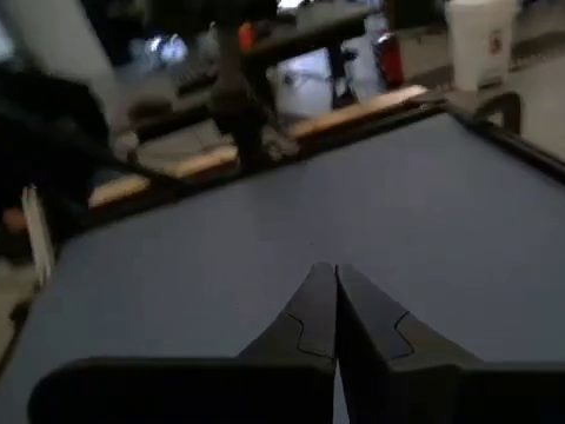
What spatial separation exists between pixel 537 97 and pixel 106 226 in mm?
2823

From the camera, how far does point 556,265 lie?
37.1 centimetres

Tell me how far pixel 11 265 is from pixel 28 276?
11.0 cm

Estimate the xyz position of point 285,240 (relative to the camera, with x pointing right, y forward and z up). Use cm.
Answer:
(0.4, 52.3, -3.9)

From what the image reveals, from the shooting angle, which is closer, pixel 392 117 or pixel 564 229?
pixel 564 229

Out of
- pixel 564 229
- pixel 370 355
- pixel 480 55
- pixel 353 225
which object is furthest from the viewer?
pixel 480 55

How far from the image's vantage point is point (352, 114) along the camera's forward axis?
2.553ft

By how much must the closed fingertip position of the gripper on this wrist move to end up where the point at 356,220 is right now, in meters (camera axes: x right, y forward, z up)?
(0.085, 0.410, 0.007)

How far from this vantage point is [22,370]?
458 millimetres

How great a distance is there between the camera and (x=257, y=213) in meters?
0.598

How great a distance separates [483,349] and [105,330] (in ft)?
1.379

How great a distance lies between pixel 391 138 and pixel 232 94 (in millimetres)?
288

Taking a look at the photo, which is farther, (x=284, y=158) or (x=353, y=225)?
(x=284, y=158)

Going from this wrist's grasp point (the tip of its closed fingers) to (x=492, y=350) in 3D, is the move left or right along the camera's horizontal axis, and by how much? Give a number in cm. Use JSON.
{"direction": "right", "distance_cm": 16.5}

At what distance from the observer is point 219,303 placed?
45.9cm

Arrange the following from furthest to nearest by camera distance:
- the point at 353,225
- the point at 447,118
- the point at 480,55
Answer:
the point at 480,55
the point at 447,118
the point at 353,225

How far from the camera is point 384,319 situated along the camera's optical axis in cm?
7.0

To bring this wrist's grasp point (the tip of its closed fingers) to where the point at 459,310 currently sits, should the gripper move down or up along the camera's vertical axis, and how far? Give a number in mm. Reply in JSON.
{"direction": "down", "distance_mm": 76}

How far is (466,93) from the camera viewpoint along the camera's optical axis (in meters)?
2.875

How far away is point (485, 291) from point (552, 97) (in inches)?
107.46

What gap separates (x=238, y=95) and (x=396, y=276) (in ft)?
1.277

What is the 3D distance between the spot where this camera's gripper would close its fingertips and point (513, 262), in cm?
36.2

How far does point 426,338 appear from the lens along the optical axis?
0.063 metres

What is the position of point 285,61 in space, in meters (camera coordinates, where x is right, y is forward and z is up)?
(0.008, 1.034, 0.404)

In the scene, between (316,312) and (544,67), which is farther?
(544,67)

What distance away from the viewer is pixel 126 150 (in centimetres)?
97.5

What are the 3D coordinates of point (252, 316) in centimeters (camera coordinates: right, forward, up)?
(-3.3, 42.8, -11.6)
